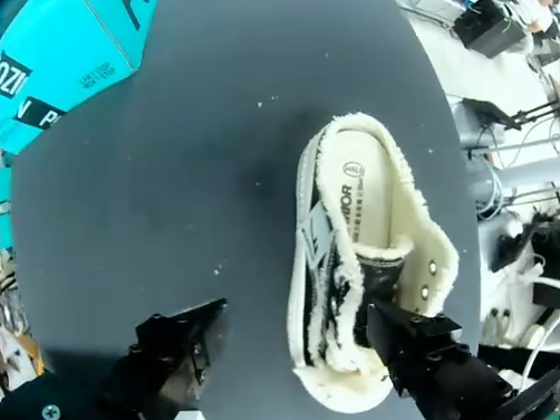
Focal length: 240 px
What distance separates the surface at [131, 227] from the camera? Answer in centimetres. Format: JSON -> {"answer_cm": 19.3}
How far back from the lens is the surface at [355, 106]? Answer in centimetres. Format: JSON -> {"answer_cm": 22.2}
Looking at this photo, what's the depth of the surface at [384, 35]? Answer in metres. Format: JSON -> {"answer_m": 0.240}
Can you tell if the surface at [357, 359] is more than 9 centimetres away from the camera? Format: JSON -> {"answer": true}
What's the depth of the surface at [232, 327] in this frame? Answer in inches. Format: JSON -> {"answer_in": 7.7}
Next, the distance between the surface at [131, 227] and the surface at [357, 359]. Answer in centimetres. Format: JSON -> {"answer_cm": 22.1}
